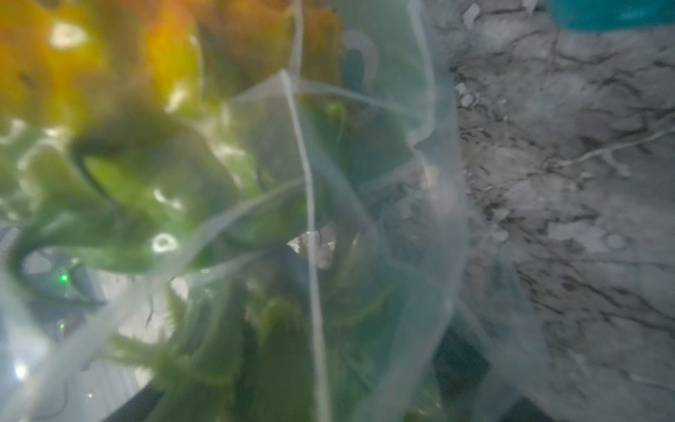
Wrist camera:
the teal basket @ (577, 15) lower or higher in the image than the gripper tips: higher
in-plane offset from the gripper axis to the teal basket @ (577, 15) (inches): right by 3.2 and up by 4.1
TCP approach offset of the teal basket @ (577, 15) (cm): 3.4
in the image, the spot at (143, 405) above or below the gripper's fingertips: below
